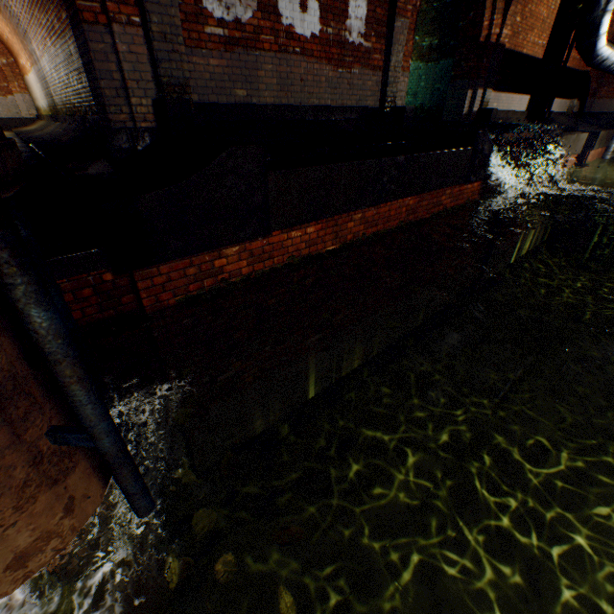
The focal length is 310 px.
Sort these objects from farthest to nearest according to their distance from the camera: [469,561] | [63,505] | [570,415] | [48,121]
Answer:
[48,121] → [570,415] → [469,561] → [63,505]

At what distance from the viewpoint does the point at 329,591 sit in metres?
4.27

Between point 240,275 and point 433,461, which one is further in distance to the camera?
point 433,461

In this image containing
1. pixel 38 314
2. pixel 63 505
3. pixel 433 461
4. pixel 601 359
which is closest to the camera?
pixel 38 314

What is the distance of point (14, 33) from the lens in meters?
11.9

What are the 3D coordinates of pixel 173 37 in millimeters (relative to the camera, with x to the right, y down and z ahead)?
(-1778, -3575, 4078)

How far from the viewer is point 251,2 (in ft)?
15.3

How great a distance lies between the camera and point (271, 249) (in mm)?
3986

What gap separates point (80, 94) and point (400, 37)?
316 inches

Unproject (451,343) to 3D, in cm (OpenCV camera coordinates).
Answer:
(392, 100, 834)

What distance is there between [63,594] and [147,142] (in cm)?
483

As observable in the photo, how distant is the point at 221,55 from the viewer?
15.4 ft

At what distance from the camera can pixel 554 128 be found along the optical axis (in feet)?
28.6

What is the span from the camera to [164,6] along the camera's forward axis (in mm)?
3895

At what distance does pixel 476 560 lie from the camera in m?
4.78

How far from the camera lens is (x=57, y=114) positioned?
12.1 meters

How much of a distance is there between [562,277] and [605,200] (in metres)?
9.61

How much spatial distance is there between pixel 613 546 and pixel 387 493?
3641mm

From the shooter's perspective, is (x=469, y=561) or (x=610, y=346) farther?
(x=610, y=346)

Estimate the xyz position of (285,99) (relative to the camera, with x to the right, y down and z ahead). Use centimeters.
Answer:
(-40, -381, 563)

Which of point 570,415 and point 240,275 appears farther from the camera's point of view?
point 570,415

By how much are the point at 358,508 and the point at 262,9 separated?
818cm

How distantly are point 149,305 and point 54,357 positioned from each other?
2402 mm
